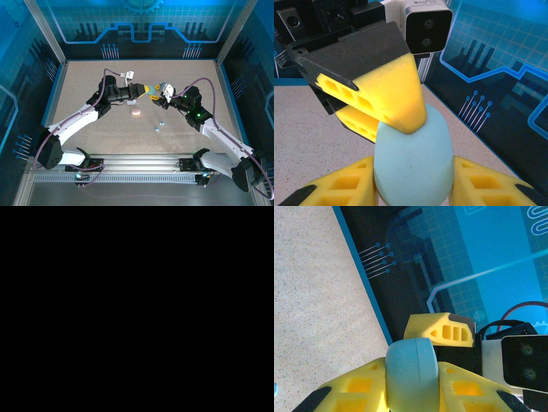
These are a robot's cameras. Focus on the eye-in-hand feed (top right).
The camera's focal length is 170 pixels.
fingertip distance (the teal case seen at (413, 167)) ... 18mm.
